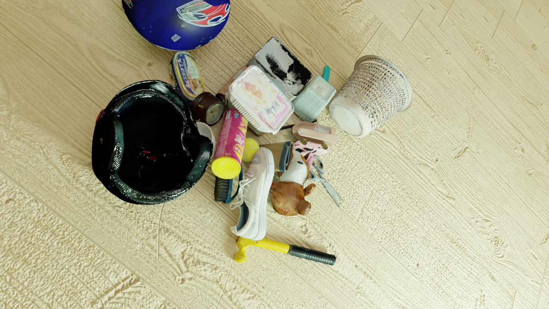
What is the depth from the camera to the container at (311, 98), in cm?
119.8
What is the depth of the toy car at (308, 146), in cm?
118.4
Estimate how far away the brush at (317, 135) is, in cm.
119.0
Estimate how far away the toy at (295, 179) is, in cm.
109.8
